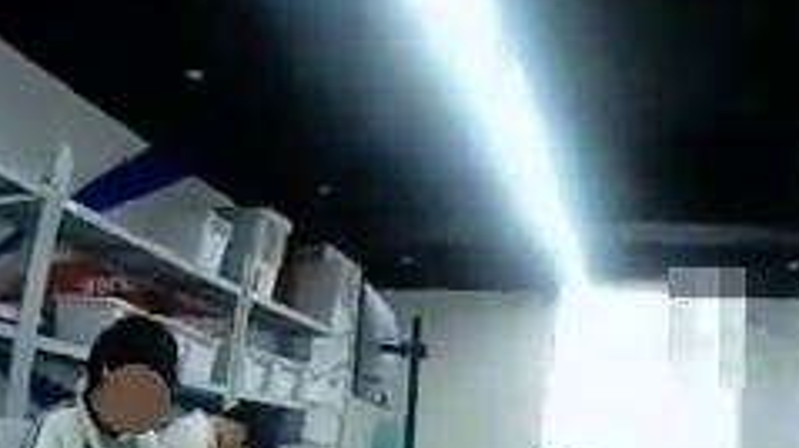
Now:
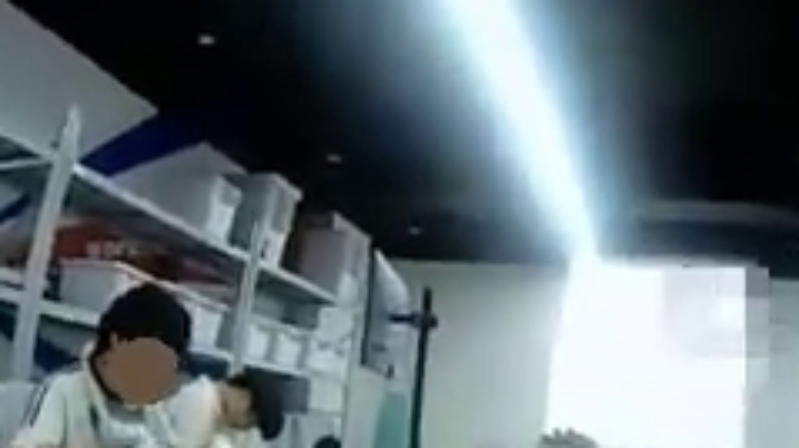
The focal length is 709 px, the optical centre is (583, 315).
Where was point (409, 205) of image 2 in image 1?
[400, 235]
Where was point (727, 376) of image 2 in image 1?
[720, 395]
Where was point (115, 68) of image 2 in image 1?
[105, 103]
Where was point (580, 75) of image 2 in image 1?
[564, 102]
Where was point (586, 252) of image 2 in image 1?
[577, 277]
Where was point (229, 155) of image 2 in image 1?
[219, 188]
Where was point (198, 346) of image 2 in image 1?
[192, 379]
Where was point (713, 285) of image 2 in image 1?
[705, 306]
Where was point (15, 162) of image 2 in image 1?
[7, 197]
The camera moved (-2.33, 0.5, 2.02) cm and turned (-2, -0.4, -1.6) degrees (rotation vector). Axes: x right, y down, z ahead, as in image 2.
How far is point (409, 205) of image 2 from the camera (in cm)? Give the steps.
In image 1: (400, 235)
Lens distortion: small
With the camera's turn undone = (400, 235) rotated by (2, 0.4, 1.6) degrees = (407, 205)
Parallax in x = 407 − 409 = -2 px, too small to triangulate
Estimated depth ≈ 503.8 cm
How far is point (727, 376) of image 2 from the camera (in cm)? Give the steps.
In image 1: (720, 395)
Lens distortion: small
With the camera's turn undone = (720, 395) rotated by (2, 0.4, 1.6) degrees = (723, 374)
Parallax in x = 723 − 727 = -4 px, too small to triangulate
Estimated depth ≈ 500.0 cm
